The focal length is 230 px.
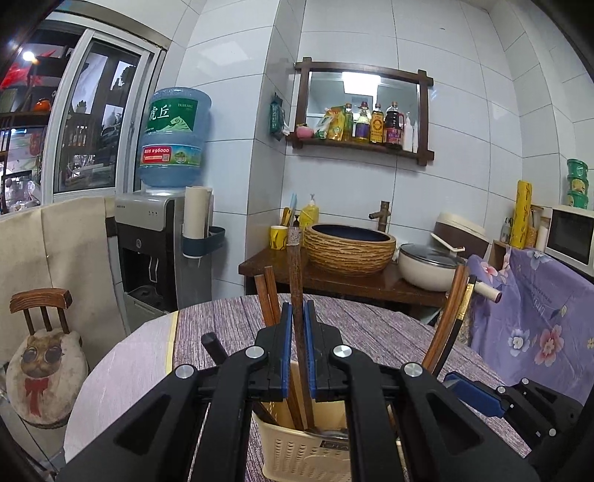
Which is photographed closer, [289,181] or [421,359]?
[421,359]

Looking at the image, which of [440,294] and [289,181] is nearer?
[440,294]

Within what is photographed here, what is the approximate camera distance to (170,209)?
633 mm

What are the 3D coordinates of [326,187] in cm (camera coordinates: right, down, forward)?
(15.0, -32.0, 114.6)

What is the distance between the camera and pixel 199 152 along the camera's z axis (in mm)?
745

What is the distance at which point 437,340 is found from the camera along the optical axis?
6.18 inches

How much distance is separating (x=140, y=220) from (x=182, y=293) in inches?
12.19

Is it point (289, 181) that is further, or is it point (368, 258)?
point (289, 181)

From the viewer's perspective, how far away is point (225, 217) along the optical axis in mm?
878

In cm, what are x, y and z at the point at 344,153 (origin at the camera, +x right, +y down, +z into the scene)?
(24.1, -49.5, 108.5)

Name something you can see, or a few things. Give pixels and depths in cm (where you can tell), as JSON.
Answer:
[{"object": "water dispenser", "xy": [156, 237]}, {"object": "woven basin", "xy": [349, 248], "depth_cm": 75.8}, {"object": "pot", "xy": [431, 267], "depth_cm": 67.6}, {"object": "dark wooden chopstick", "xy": [296, 274], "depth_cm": 11.8}]

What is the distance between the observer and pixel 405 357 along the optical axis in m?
0.390

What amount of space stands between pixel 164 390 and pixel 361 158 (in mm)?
1198

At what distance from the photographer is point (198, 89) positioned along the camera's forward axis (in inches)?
30.38

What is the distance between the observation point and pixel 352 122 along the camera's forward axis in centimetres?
97.3

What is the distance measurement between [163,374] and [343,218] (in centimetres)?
105.5

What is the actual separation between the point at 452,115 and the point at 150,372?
5.151 feet

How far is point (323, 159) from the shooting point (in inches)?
44.04
